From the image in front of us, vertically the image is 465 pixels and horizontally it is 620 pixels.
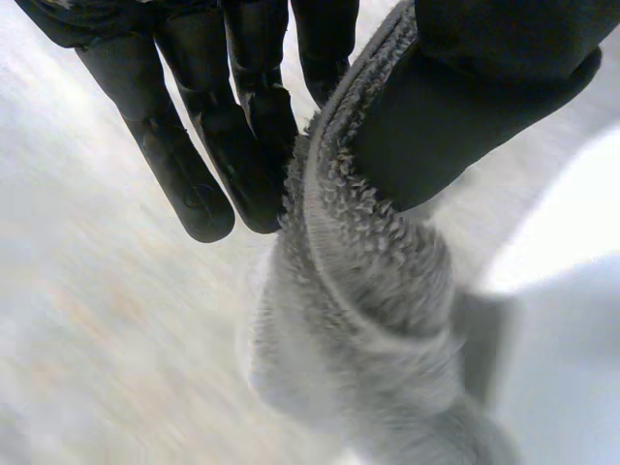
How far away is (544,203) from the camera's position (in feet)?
2.469

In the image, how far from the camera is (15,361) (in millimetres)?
515

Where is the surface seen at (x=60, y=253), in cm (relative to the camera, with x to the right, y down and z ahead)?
(-36.8, 2.6, 55.5)

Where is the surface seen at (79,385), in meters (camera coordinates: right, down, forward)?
(-0.321, 0.208, 0.524)

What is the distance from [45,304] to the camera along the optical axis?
537mm

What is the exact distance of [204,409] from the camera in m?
0.548

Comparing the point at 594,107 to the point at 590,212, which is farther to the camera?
the point at 594,107

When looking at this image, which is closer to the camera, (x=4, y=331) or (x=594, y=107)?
(x=4, y=331)

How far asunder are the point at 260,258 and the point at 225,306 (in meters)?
0.093

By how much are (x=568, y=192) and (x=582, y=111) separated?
0.817 ft

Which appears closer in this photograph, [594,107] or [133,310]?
[133,310]

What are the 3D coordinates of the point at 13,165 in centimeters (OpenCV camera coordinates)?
(-44.8, -10.6, 56.6)

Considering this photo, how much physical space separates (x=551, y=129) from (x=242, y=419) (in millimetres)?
831

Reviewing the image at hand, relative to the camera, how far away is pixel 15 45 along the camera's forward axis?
0.605 meters

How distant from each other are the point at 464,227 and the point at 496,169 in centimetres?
15.0

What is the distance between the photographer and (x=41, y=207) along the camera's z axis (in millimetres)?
562

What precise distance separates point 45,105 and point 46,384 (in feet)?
1.383

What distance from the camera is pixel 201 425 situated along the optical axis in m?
0.543

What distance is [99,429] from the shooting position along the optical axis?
0.517 m

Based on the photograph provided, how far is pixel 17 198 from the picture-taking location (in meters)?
0.558

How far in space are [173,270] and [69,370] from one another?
0.634 feet
